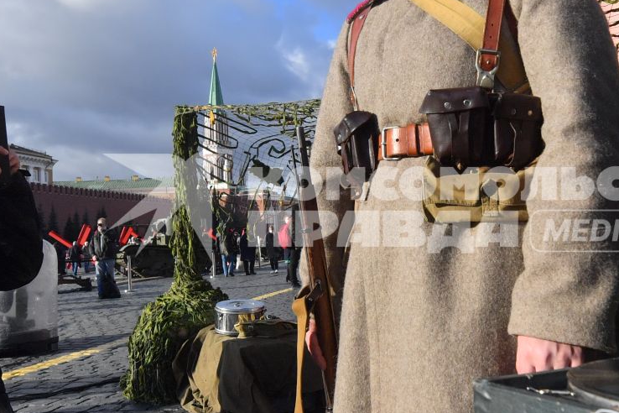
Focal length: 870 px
* **approx. length of the ammunition pouch at 482,128:** 165 mm
* **camera-to-ammunition pouch at 482,128 distance:** 1165 mm
